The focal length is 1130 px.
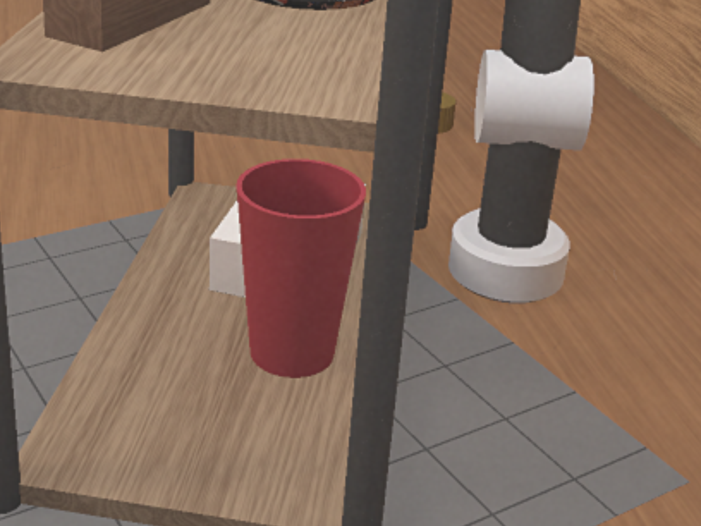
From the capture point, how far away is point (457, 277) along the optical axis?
2.532ft

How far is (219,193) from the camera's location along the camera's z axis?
840 mm

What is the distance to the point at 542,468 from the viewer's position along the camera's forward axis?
0.62 m

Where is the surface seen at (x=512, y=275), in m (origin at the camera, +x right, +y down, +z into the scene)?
(0.106, 0.008, 0.746)

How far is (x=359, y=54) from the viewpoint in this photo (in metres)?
0.50

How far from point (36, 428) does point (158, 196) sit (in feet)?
0.96

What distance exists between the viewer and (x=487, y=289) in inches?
29.79

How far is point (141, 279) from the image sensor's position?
730 mm

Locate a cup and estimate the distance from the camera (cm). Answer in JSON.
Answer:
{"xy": [298, 260], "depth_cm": 60.2}

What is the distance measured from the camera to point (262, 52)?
497 millimetres

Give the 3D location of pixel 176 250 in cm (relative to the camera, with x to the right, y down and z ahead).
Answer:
(-11.9, -0.9, 76.4)

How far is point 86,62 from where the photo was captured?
473 millimetres

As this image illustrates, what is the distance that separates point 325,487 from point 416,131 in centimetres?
22.3
